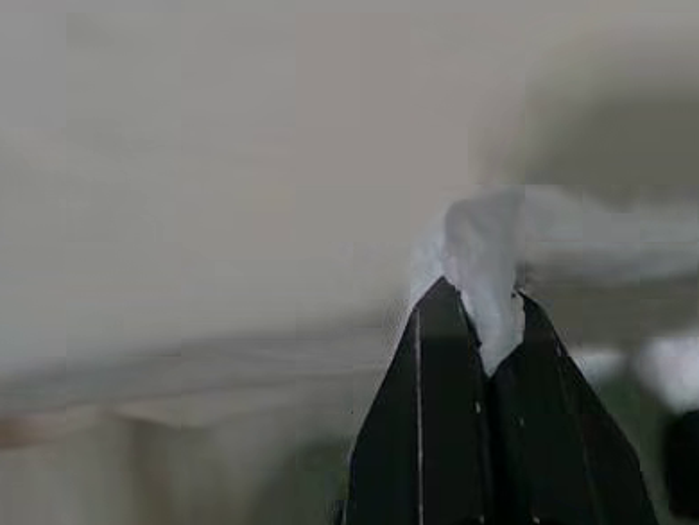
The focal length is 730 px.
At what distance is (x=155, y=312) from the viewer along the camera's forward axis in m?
0.250

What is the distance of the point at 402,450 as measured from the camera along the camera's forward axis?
0.073 metres

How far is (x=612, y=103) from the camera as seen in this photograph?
0.189 m

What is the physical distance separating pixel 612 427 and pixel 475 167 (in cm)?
13.8

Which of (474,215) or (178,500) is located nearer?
(474,215)

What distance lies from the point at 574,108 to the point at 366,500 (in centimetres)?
15.2

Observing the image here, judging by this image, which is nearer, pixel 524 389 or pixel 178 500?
pixel 524 389

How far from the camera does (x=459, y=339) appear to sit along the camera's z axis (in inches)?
3.31

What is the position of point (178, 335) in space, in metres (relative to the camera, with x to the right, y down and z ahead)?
(-0.056, 0.024, 0.248)

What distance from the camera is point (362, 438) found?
0.077 m

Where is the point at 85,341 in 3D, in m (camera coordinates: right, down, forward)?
(-0.091, 0.027, 0.262)

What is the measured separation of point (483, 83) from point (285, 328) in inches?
3.83

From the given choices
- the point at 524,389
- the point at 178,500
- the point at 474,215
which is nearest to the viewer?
the point at 524,389

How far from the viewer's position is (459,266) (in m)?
0.095

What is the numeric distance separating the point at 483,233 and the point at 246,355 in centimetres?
15.5

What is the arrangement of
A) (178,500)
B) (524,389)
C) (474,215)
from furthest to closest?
(178,500), (474,215), (524,389)

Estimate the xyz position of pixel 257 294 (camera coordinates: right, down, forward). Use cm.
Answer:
(-2.9, 1.0, 23.5)

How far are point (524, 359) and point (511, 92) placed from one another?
0.138 m

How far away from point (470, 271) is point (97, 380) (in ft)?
0.672

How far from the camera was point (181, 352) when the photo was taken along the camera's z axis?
0.249 meters

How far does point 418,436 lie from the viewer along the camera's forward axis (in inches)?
2.92

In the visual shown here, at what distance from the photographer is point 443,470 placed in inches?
2.79
